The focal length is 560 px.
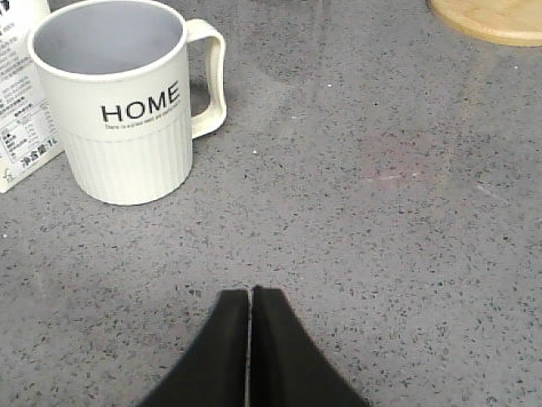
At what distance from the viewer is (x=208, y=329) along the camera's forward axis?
9.4 centimetres

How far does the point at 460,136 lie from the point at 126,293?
0.828 ft

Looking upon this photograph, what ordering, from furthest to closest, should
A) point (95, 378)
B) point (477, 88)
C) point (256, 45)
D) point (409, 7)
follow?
point (409, 7) → point (256, 45) → point (477, 88) → point (95, 378)

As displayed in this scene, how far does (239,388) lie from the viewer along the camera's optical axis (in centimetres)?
8.1

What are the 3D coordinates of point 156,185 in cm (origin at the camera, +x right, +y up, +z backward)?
(-6.9, 1.1, -33.6)

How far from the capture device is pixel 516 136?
0.406 m

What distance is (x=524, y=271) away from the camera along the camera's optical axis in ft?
1.058

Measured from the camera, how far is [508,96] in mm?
438

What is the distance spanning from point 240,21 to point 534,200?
0.941 feet

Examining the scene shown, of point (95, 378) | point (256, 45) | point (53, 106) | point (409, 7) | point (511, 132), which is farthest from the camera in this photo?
point (409, 7)

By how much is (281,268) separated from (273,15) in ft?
0.935

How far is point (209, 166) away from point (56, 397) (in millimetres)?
169

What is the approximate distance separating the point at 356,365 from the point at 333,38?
0.306 metres

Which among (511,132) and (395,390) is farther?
(511,132)

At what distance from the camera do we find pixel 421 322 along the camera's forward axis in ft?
0.970

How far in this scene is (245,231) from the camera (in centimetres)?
33.1

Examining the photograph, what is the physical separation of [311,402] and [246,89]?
0.375 m

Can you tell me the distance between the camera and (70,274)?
30.4 cm

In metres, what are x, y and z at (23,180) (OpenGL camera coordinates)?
(-0.157, 0.015, -0.352)

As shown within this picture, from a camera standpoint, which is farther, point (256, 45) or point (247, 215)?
point (256, 45)

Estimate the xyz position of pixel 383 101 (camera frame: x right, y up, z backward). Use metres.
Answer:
(0.084, 0.077, -0.427)

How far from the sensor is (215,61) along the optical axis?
35.3cm

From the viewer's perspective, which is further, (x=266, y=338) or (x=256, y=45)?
(x=256, y=45)
